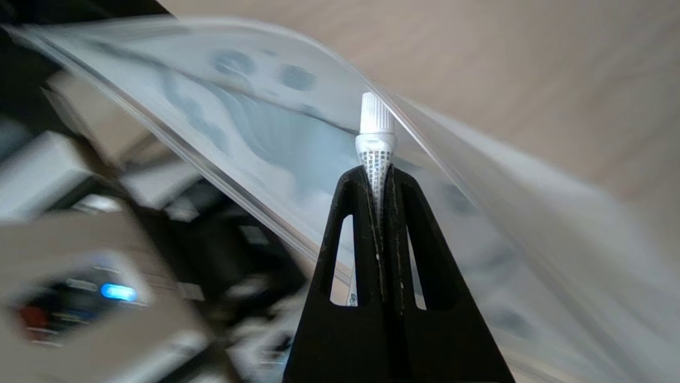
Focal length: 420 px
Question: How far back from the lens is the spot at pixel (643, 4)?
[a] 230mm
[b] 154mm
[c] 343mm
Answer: a

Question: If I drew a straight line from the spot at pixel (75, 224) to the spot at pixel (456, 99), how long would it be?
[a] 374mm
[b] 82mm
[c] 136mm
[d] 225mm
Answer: a

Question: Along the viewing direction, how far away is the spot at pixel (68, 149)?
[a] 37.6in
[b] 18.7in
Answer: b

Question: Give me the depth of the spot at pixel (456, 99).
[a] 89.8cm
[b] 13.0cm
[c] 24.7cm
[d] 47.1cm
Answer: c

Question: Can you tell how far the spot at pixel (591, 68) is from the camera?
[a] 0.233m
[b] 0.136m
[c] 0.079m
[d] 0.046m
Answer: a

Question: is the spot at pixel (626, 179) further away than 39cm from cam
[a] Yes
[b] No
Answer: b

